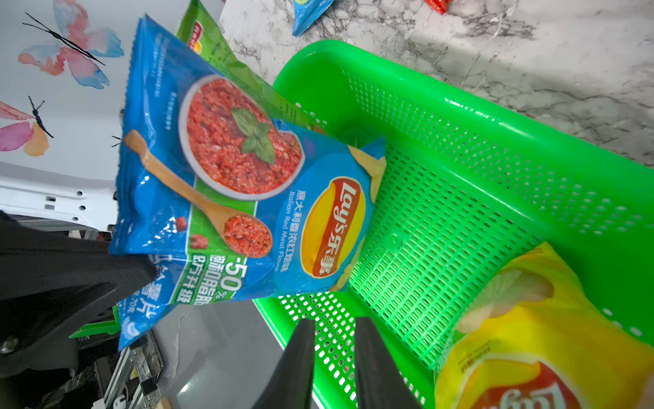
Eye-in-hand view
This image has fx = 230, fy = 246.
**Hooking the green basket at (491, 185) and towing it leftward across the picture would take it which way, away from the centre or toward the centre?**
toward the centre

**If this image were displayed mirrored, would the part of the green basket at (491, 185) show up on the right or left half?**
left

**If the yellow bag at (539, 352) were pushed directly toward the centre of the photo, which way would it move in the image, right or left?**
left

